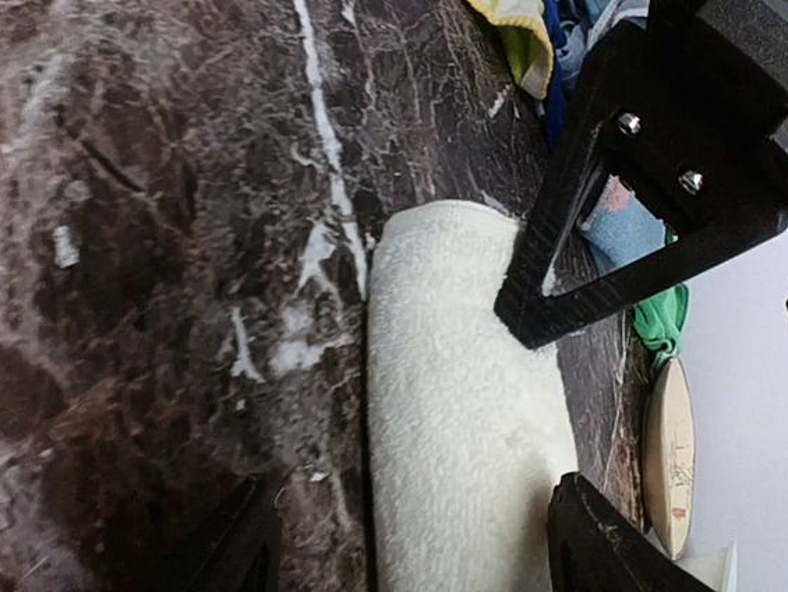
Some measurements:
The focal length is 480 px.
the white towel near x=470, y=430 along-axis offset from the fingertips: 15 mm.
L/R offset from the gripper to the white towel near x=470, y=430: Right: 13 mm.
